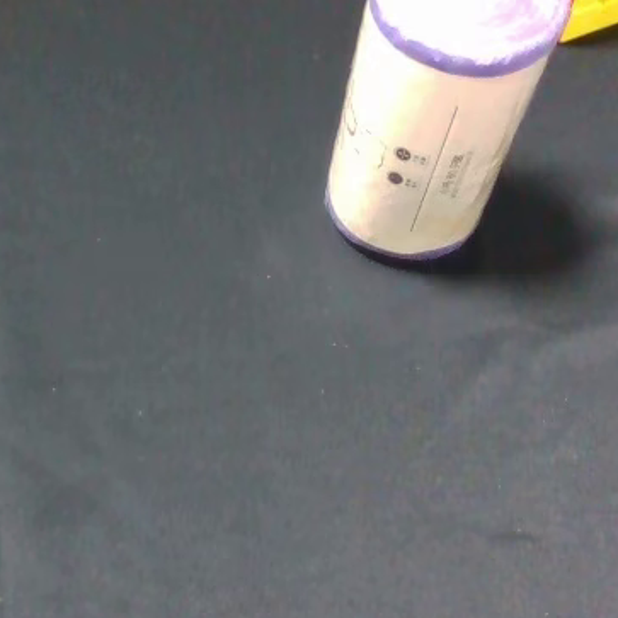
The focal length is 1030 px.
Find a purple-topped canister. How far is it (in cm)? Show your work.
Location: (458, 34)
Edge pixels: (350, 81), (519, 120)
Span in the image = sqrt((519 - 350)**2 + (120 - 81)**2) = 173 px
Physical span ~ 6.1 cm
Depth = focal length * physical span / span in the image = 1030 * 6.1 / 173 = 36.3 cm
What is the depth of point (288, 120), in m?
0.472
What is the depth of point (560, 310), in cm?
42.1
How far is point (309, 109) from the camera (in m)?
0.475
